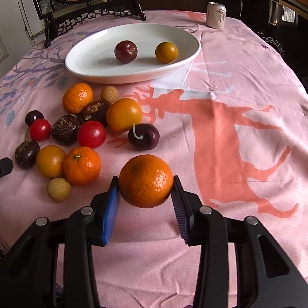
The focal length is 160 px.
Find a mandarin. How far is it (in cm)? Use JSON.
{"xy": [146, 180], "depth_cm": 10.0}
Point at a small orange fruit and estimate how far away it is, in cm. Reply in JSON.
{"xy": [166, 52], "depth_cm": 22.9}
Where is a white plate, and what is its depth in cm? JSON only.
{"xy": [86, 56], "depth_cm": 28.6}
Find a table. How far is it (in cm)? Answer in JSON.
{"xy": [265, 100], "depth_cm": 19.2}
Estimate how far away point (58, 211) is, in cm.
13.1
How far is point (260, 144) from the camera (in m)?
0.154
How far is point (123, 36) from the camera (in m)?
0.325
